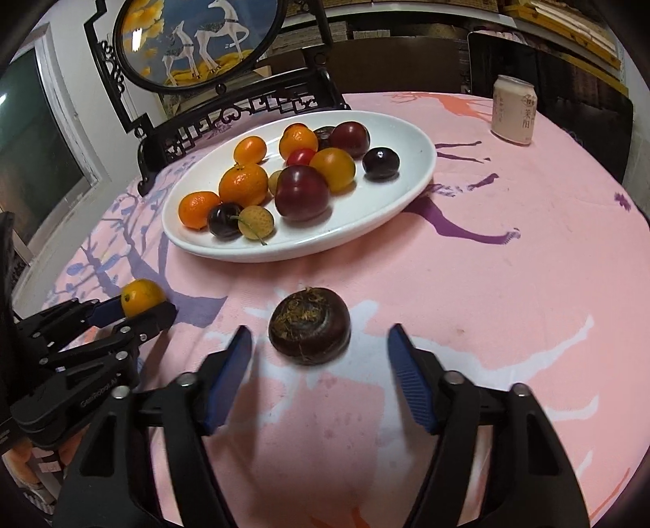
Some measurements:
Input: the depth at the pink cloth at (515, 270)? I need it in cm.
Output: 12.4 cm from the camera.
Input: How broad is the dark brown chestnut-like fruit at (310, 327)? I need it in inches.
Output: roughly 1.6 in
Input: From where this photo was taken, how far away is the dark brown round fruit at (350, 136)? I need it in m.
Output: The dark brown round fruit at (350, 136) sits about 0.213 m away.
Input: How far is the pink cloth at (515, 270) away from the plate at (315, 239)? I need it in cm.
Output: Somewhere around 12.8 cm.
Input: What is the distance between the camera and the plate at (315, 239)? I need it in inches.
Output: Maybe 4.9 in.
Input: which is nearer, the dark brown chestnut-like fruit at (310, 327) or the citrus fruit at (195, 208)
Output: The dark brown chestnut-like fruit, by the look of it.
